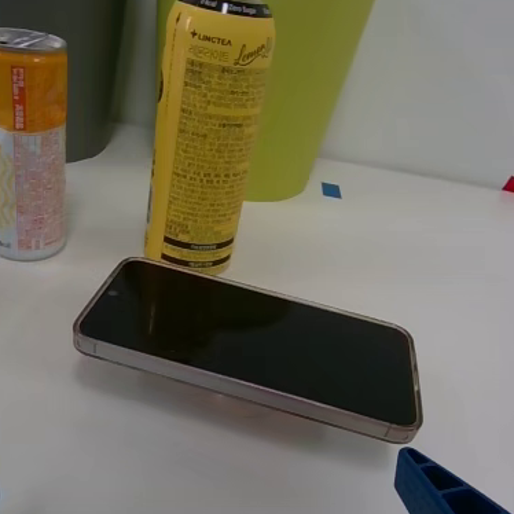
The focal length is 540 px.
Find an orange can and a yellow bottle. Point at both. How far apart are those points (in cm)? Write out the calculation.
Orange can: pixel (22, 140), depth ≈ 31.1 cm
Yellow bottle: pixel (210, 106), depth ≈ 30.2 cm
Difference in the image plane ≈ 11.0 cm
Depth difference = 31.1 - 30.2 = 0.9 cm
Distance = sqrt(difference in the image plane^2 + depth difference^2) = sqrt(11.0^2 + 0.9^2) = 11.0 cm
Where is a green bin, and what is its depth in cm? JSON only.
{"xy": [308, 25], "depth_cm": 41.5}
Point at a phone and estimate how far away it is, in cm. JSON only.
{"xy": [246, 342], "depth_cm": 26.0}
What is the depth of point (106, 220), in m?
0.426
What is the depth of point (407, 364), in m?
0.263
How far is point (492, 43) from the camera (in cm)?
56.1
